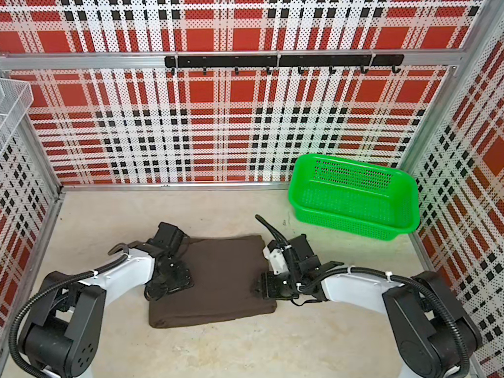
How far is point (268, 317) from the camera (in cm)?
90.6
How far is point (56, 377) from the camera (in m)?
0.525
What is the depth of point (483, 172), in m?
0.881
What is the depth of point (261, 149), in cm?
120.3
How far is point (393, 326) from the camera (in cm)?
52.2
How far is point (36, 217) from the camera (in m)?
1.183
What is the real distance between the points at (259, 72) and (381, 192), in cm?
58.1
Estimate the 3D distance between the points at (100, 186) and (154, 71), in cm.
50.7
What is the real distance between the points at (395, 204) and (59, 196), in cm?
113.8
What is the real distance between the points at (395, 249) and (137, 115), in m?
0.874
